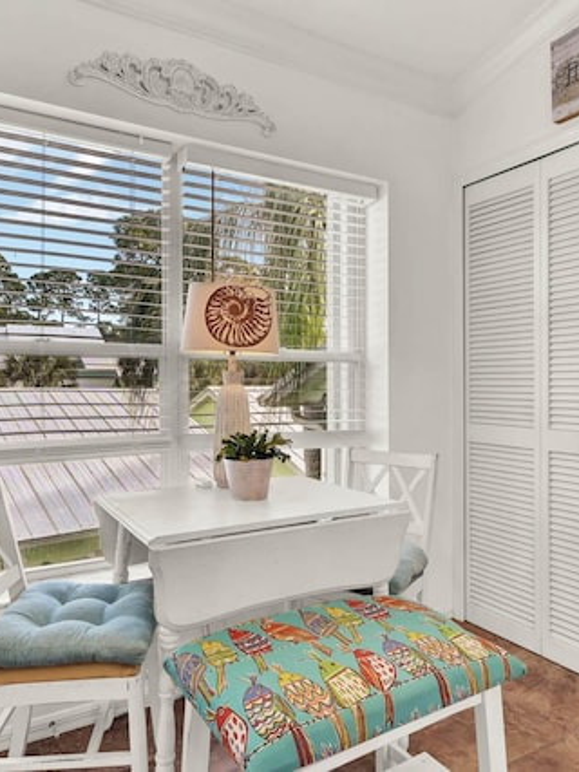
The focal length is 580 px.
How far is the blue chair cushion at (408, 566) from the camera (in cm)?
195.3
